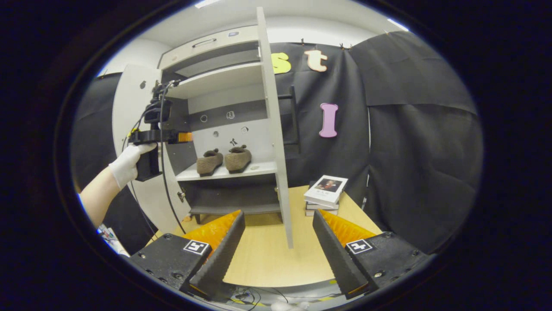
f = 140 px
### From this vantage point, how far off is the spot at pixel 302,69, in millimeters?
Close to 845 millimeters.

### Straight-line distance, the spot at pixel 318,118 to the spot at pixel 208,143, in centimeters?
Around 77.9 centimeters.

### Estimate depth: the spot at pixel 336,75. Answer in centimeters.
It's about 84.4 centimeters away.

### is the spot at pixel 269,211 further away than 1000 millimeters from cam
No

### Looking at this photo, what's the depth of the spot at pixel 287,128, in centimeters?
Approximately 96.2 centimeters.

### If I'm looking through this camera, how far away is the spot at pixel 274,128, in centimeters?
21.9 centimeters.

